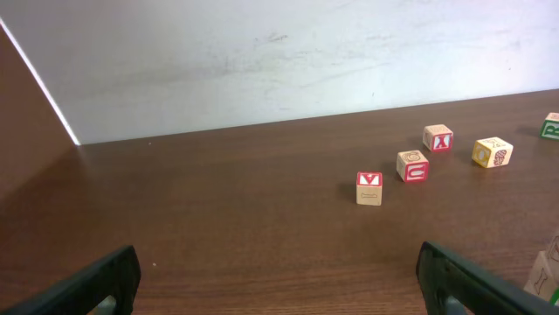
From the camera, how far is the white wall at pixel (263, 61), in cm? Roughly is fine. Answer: 58 cm from the camera.
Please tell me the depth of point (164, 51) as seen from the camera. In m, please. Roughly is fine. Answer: Approximately 0.58 m.
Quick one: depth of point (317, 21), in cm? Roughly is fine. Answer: About 54 cm from the camera.
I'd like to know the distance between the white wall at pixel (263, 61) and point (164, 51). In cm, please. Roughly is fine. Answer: Best guess: 20 cm.
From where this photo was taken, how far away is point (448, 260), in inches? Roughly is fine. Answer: About 3 in from the camera.
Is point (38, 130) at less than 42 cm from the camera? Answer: no
